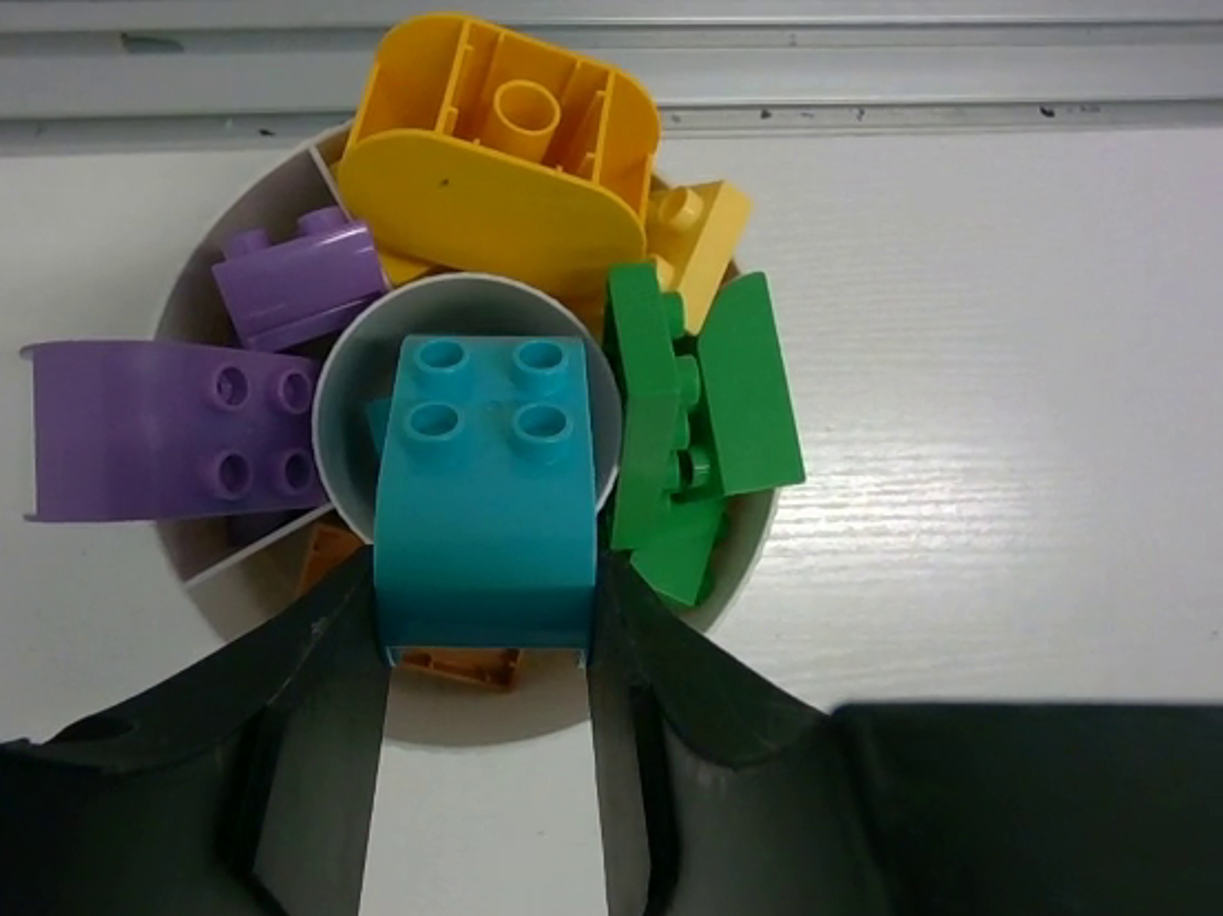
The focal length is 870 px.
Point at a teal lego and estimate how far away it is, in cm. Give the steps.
Location: (483, 536)
Opposite edges: (379, 495), (593, 495)
Span in the image = 593 − 379 = 214 px
Physical span ≈ 3.2 cm
Distance = focal length × physical span / span in the image = 870 × 3.2 / 214 = 13.0 cm
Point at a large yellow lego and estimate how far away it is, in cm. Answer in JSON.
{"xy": [498, 158], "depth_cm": 15.4}
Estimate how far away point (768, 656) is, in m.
0.294
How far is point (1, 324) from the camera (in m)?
0.274
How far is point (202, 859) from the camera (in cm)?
6.3
